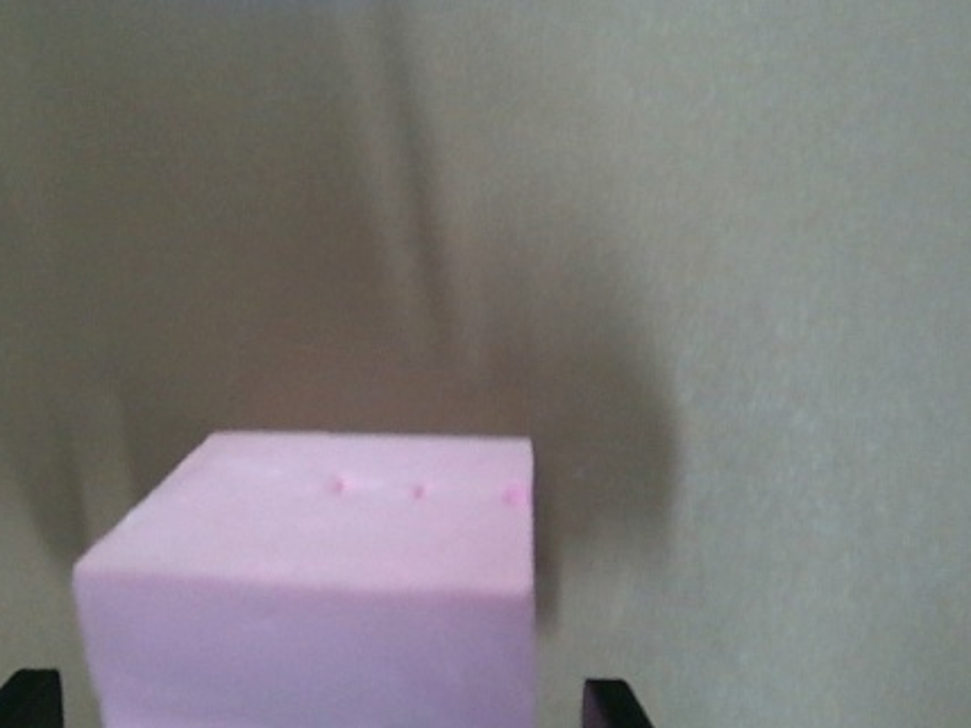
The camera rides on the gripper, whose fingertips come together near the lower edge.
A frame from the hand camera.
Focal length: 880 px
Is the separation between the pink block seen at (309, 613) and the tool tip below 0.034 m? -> No
